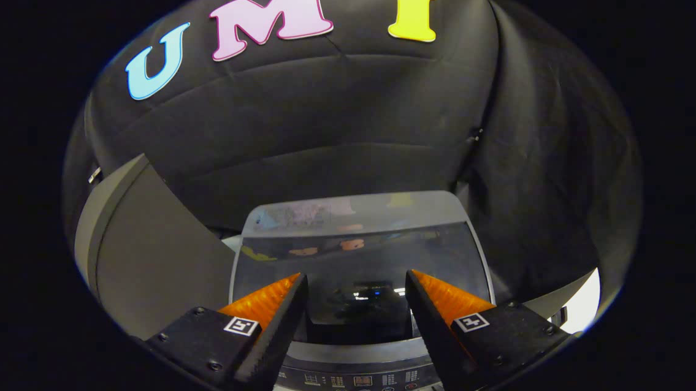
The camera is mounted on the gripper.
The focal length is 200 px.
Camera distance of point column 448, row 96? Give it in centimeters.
54

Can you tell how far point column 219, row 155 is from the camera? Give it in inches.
24

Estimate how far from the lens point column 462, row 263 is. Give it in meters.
0.24

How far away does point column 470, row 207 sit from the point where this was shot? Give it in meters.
0.84

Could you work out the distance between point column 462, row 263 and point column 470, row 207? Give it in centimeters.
73

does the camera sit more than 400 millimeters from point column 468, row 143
yes

